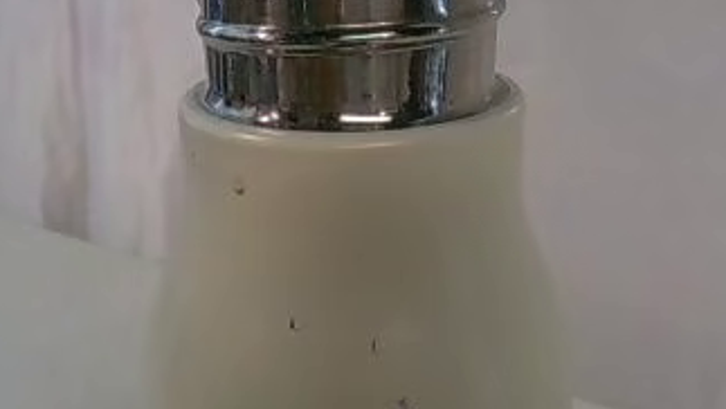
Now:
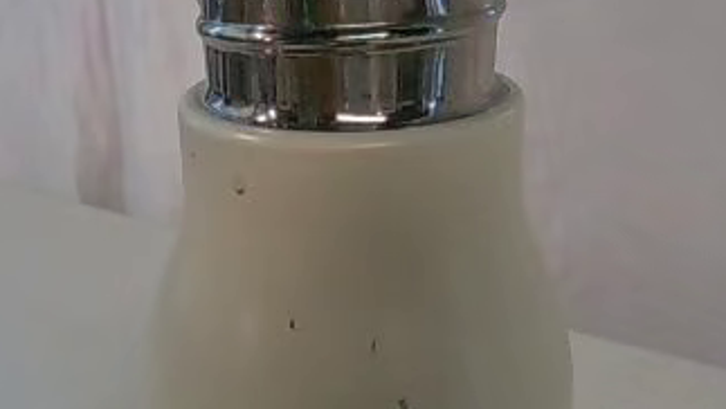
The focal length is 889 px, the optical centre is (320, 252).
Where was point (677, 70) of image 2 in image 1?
[617, 138]
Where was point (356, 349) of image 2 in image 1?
moved
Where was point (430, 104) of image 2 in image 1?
moved
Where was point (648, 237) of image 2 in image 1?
[585, 290]
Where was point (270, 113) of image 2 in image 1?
moved
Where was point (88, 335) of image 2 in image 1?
[49, 361]
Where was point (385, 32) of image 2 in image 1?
moved
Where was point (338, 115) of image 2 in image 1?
moved
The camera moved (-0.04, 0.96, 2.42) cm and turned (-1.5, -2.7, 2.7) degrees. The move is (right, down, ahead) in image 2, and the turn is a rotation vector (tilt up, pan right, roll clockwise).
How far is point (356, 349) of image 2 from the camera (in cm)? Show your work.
Same point in image 1: it moved, so can't triangulate
Estimated depth ~ 11.6 cm
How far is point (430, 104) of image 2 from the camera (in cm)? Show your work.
Same point in image 1: it moved, so can't triangulate
Estimated depth ~ 11.1 cm
